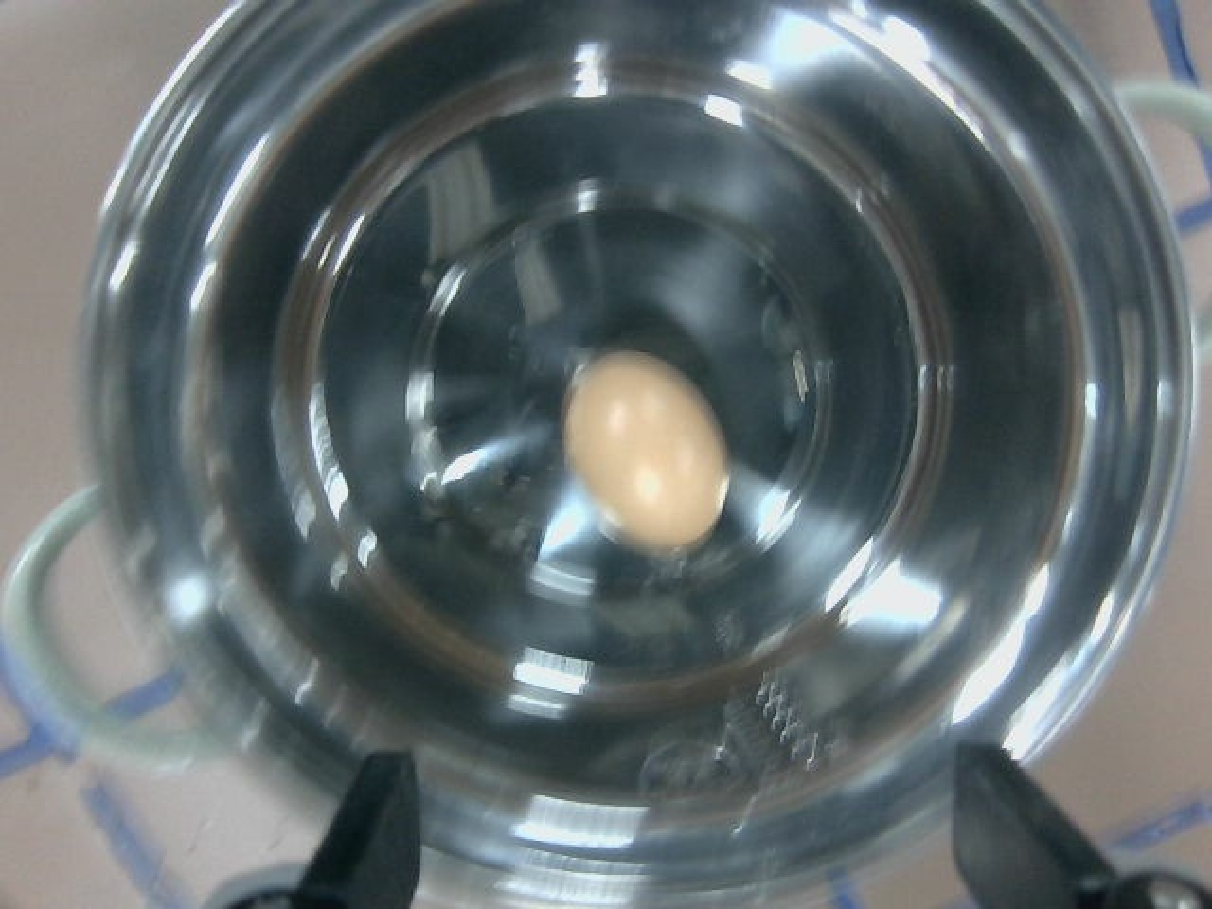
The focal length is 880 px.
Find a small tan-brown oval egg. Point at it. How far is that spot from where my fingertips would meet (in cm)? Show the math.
Where the fingertips would meet: at (679, 772), depth ≈ 16.0 cm
Small tan-brown oval egg: at (646, 449), depth ≈ 24.0 cm
Forward = object depth - fingertip depth = 24.0 - 16.0 = 8.0 cm
Right of the fingertips ≈ -0.3 cm
Down from the fingertips ≈ -6.0 cm
Total distance = sqrt(forward^2 + right^2 + down^2) = sqrt(8.0^2 + (-0.3)^2 + (-6.0)^2) = 10.0 cm
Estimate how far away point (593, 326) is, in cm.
26.8
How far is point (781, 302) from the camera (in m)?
0.273
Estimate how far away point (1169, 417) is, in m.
0.193
